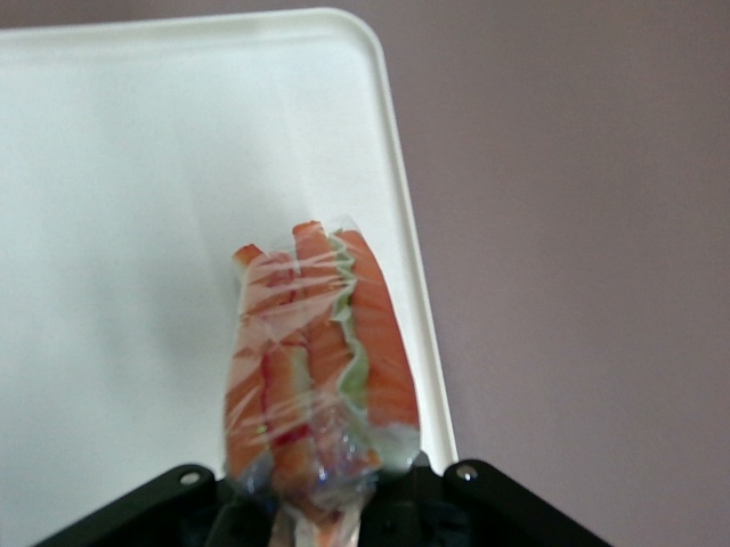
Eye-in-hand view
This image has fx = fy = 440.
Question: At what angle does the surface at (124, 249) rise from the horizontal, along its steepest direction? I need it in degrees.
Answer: 2°

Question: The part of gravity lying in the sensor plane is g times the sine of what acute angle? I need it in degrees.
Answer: 9°

